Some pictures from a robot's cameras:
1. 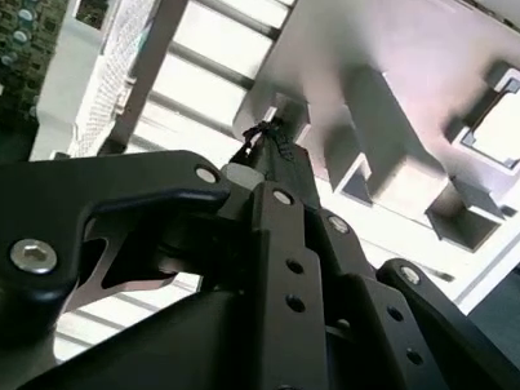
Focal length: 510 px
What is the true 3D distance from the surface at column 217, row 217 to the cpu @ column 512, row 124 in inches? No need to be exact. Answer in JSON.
{"value_in": 12}
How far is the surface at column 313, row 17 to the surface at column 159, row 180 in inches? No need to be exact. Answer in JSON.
{"value_in": 11}
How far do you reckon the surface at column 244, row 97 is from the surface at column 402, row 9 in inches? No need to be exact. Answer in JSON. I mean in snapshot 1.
{"value_in": 5}
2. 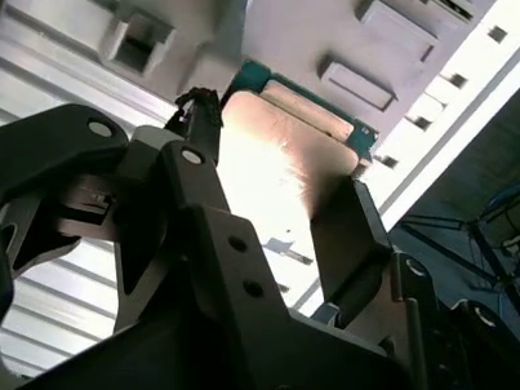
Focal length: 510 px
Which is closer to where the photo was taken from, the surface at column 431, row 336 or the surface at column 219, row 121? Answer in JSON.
{"value": "surface at column 431, row 336"}
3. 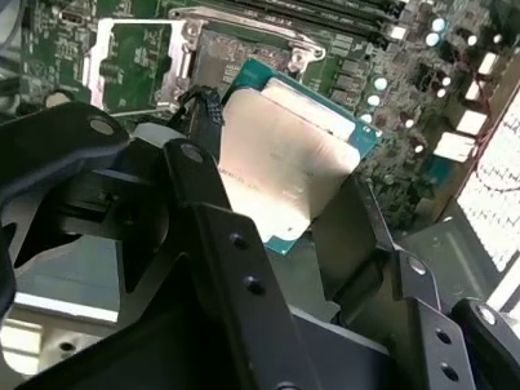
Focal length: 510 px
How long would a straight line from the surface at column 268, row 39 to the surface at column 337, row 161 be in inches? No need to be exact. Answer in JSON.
{"value_in": 8}
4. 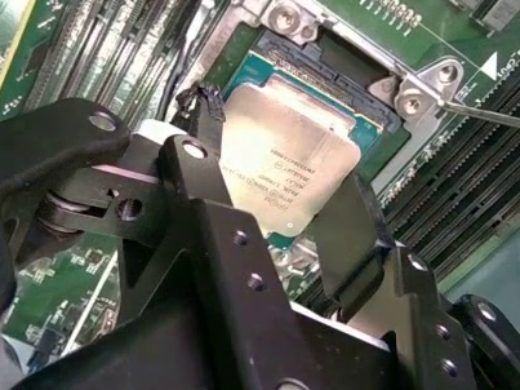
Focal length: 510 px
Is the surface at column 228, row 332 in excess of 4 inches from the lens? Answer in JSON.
{"value": false}
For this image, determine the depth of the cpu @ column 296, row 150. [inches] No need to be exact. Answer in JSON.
{"value_in": 6}
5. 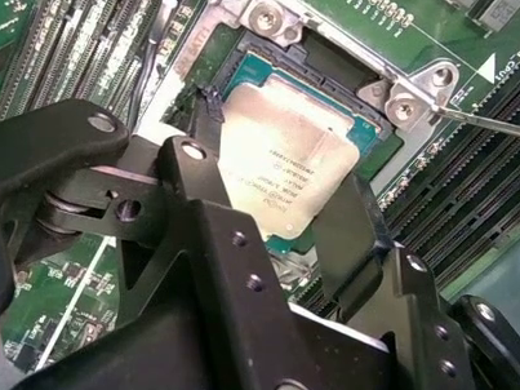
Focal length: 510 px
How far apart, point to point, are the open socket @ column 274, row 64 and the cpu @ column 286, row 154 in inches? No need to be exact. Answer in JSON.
{"value_in": 1}
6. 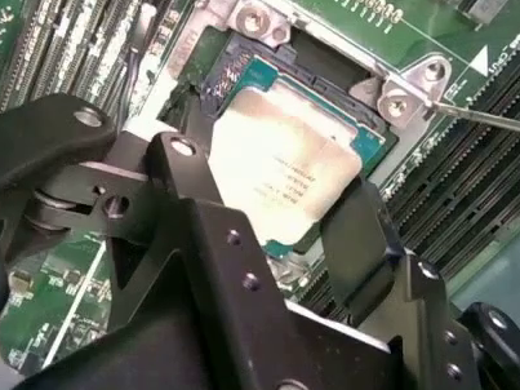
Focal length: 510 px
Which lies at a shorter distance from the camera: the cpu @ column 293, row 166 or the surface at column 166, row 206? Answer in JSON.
{"value": "surface at column 166, row 206"}
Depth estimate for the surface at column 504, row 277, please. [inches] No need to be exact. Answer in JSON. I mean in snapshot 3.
{"value_in": 10}
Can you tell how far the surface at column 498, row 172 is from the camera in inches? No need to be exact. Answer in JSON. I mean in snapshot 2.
{"value_in": 55}
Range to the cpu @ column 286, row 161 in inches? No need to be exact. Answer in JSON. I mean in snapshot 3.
{"value_in": 6}
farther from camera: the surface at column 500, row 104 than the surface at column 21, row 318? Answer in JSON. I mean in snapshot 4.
{"value": false}
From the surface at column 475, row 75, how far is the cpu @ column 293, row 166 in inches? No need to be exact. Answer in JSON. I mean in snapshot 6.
{"value_in": 2}
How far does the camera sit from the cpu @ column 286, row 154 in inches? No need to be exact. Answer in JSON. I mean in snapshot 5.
{"value_in": 6}
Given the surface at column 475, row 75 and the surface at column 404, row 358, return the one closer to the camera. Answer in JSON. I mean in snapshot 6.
{"value": "surface at column 404, row 358"}
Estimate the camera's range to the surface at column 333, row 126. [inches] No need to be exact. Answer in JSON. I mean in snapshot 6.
{"value_in": 6}
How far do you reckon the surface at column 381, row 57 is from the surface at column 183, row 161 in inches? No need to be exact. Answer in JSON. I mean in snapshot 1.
{"value_in": 11}
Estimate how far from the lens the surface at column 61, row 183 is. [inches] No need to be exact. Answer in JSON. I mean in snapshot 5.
{"value_in": 4}
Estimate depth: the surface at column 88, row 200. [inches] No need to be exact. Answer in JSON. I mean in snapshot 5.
{"value_in": 4}
